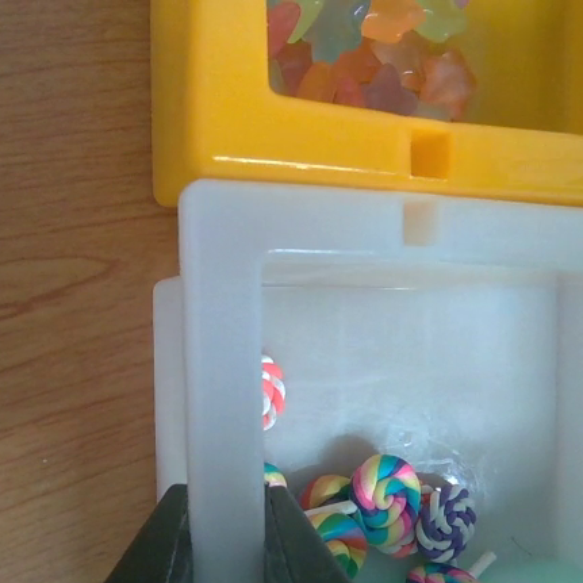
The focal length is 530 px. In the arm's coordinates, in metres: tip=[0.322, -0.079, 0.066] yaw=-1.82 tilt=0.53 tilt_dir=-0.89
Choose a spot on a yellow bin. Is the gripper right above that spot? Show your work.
Yellow bin: pixel (566, 115)
Where the gripper would land: (230, 518)
Offset right in the image ≈ 0.140 m
Offset up in the image ≈ 0.106 m
Image right, in the arm's axes = (cos(yaw), sin(yaw)) = (cos(-1.82), sin(-1.82)) = (-0.247, -0.969)
Image up, in the arm's axes = (-sin(yaw), cos(yaw)) = (0.969, -0.247)
Move = offset right · image right + offset up · image up = 0.140 · (-0.247, -0.969) + 0.106 · (0.969, -0.247) = (0.068, -0.162) m
Goal = tip + move = (0.322, -0.079) + (0.068, -0.162) = (0.390, -0.241) m
Length of the move = √(0.068² + (-0.162)²) = 0.176 m
Lined up (within 0.02 m)? 0.176 ≥ 0.02, so no
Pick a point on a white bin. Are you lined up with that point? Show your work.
White bin: pixel (472, 338)
Where the gripper would land: (230, 518)
Offset right in the image ≈ 0.103 m
Offset up in the image ≈ 0.028 m
Image right, in the arm's axes = (cos(yaw), sin(yaw)) = (cos(-1.82), sin(-1.82)) = (-0.247, -0.969)
Image up, in the arm's axes = (-sin(yaw), cos(yaw)) = (0.969, -0.247)
Move = offset right · image right + offset up · image up = 0.103 · (-0.247, -0.969) + 0.028 · (0.969, -0.247) = (0.002, -0.107) m
Goal = tip + move = (0.322, -0.079) + (0.002, -0.107) = (0.324, -0.186) m
Length of the move = √(0.002² + (-0.107)²) = 0.107 m
Lined up (within 0.02 m)? 0.107 ≥ 0.02, so no
